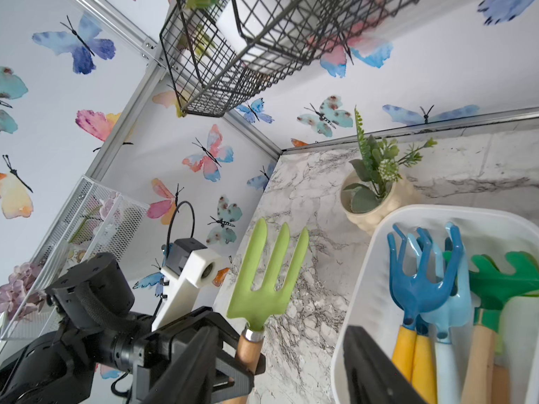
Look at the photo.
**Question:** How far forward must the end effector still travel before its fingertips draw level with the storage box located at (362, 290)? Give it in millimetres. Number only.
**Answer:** 165

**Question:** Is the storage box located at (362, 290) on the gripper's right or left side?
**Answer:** right

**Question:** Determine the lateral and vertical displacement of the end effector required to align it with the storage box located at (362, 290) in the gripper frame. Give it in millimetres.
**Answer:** right: 112 and down: 135

